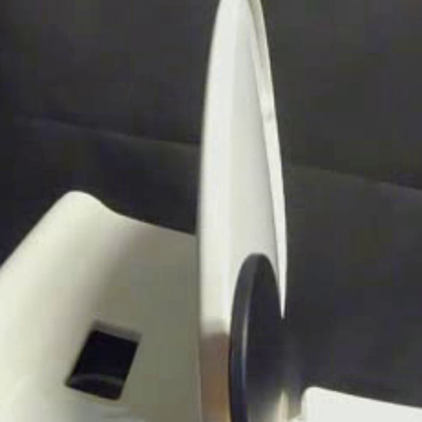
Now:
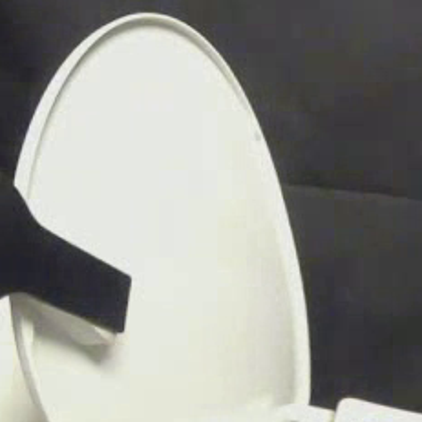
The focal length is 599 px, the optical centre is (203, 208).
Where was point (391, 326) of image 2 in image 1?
[326, 300]
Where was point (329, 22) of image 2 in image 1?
out of view
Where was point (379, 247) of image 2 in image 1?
[323, 226]
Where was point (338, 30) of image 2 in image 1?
out of view
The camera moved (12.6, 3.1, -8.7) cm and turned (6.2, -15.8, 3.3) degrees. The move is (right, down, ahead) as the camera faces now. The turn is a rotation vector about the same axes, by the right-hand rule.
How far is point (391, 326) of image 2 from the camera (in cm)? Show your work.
Match in image 1: (326, 300)
Lens distortion: too large to triangulate
Depth ≈ 81.6 cm
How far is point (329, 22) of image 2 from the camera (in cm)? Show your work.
Match in image 1: out of view, so can't triangulate
Depth ≈ 67.9 cm
